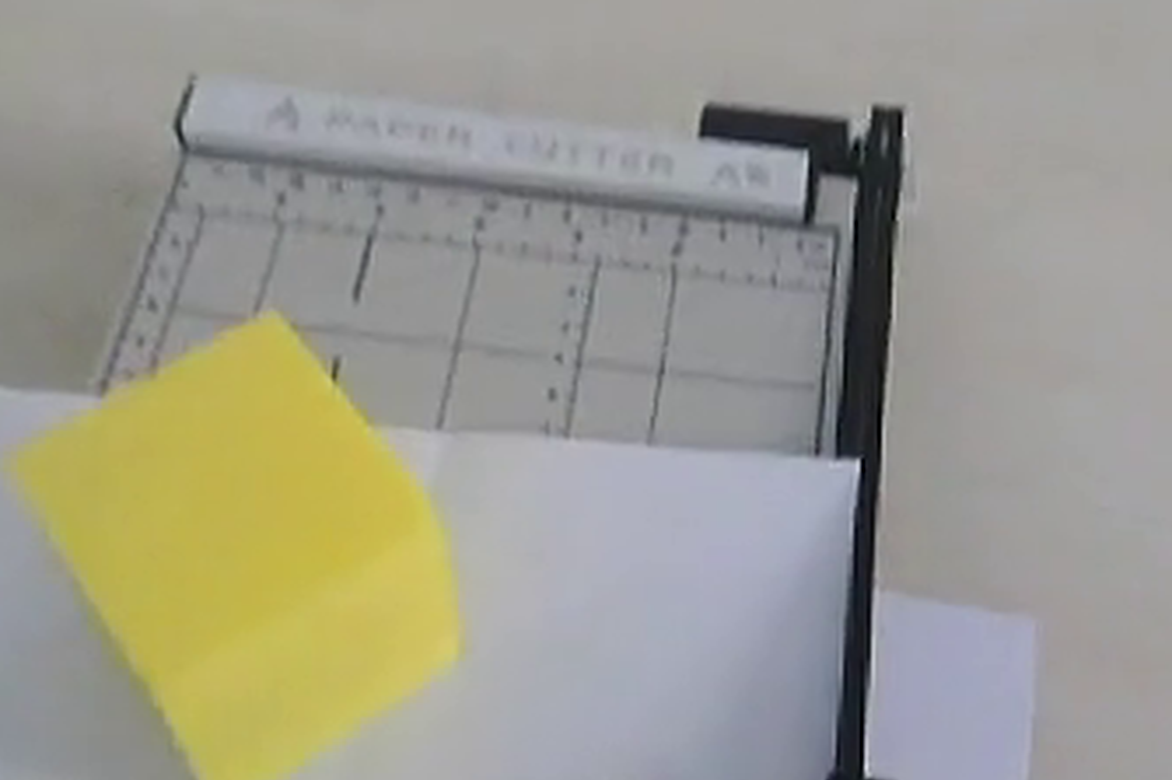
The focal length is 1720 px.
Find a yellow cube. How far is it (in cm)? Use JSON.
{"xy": [257, 547], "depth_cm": 32.5}
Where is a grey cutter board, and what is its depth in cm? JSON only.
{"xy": [467, 302], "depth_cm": 43.1}
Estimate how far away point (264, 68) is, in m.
0.52
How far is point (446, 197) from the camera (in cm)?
44.8
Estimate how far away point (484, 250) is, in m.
0.44
